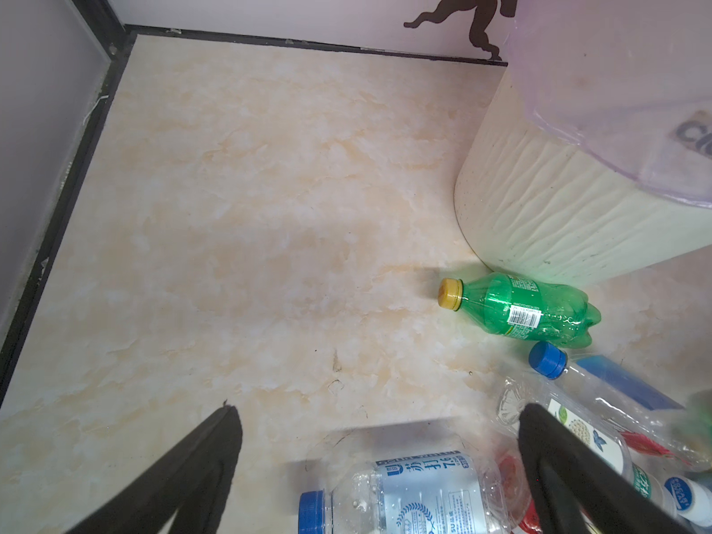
Depth ordering question: the surface at (623, 496) in front of the surface at (372, 337) relative to the camera?
(A) No
(B) Yes
(B)
For my depth test, please say which of the surface at (73, 19) and the surface at (23, 473) is the farther object.
(A) the surface at (23, 473)
(B) the surface at (73, 19)
(B)
What is the depth value of the surface at (690, 308)?
(A) 17.8 cm
(B) 36.1 cm
(B)
What is the true 3D distance from the surface at (73, 19) to the surface at (323, 179)?
(A) 40.6 cm
(B) 68.5 cm
(C) 24.1 cm
(A)
What's the camera depth reading for the surface at (323, 179)?
(A) 174.6 cm
(B) 369.7 cm
(C) 38.9 cm
(D) 82.4 cm
(C)
Taking depth into account, what's the distance between the surface at (23, 473) and the surface at (623, 496)?
(A) 61.9 cm
(B) 40.2 cm
(B)
